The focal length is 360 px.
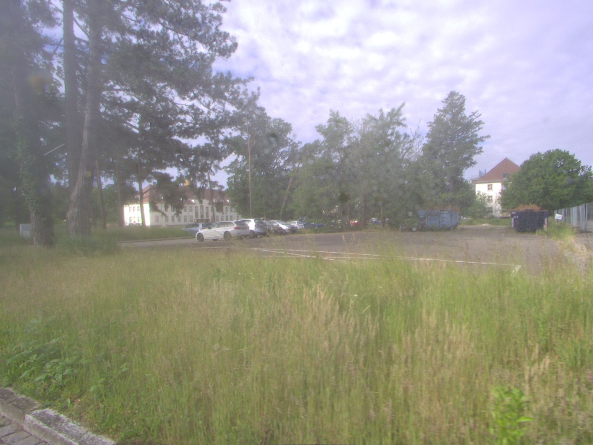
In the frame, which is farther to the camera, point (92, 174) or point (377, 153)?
point (377, 153)

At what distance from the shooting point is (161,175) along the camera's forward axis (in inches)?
1705

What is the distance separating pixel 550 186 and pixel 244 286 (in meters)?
75.0

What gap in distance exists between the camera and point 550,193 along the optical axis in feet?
214

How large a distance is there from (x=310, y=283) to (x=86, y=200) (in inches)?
513

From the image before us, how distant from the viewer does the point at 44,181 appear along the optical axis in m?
15.0

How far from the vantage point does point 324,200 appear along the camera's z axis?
99.1 feet

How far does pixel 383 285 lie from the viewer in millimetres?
4685

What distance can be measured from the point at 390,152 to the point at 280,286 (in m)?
25.8

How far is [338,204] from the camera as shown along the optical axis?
3301cm

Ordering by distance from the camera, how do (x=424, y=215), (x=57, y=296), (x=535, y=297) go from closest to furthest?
1. (x=535, y=297)
2. (x=57, y=296)
3. (x=424, y=215)

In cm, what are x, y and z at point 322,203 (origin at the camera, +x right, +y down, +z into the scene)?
(226, -157, 3077)

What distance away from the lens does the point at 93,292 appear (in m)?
4.49

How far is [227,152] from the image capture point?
20.1 m

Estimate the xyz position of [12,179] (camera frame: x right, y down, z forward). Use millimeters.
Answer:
(-28311, -4132, 37852)

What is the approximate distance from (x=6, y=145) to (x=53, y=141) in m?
4.02

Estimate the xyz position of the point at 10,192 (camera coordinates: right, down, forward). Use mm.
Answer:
(-28837, -2884, 38378)

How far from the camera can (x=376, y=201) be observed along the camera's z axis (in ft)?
97.8

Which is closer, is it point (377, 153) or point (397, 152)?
point (397, 152)

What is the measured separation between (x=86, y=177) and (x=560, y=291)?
1640 cm

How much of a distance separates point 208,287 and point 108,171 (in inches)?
3029

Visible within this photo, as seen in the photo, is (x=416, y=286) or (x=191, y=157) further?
(x=191, y=157)

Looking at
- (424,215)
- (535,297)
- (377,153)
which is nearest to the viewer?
(535,297)
